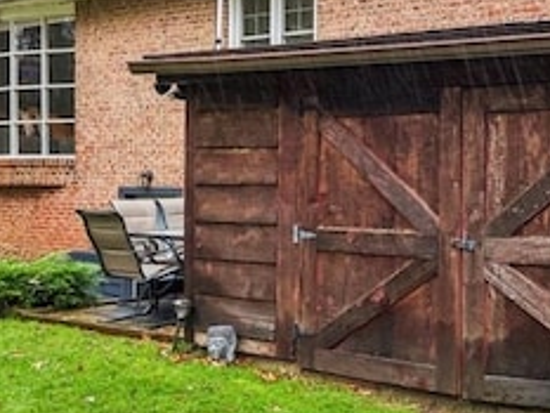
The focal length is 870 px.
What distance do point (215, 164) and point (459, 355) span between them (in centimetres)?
242

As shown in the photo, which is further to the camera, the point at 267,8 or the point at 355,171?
the point at 267,8

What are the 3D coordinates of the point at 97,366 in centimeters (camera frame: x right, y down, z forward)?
(-123, 115, 653)

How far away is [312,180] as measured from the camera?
5.95m

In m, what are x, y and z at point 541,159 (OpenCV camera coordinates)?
(1.53, -0.27, 4.80)

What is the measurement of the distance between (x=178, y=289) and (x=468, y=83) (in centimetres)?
408

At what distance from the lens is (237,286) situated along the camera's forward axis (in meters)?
6.56

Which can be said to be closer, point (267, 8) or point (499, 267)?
point (499, 267)

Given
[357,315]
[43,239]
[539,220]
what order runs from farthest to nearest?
[43,239]
[357,315]
[539,220]

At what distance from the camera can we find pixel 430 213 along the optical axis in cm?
528

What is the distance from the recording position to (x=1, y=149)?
14377 millimetres

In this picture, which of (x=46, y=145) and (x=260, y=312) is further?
(x=46, y=145)

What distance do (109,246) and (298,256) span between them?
251cm

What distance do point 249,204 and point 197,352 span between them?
4.15ft

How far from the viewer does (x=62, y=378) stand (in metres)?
6.27

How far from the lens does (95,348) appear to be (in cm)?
718

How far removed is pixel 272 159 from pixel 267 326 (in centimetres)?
121

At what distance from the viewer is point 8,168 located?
45.7 ft

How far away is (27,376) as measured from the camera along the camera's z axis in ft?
20.9

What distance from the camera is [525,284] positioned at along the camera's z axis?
485cm

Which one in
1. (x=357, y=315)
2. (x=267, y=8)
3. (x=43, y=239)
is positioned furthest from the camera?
(x=43, y=239)

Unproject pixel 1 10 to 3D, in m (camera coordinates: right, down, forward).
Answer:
(-3.99, -2.93, 13.89)

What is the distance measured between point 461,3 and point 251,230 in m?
4.23
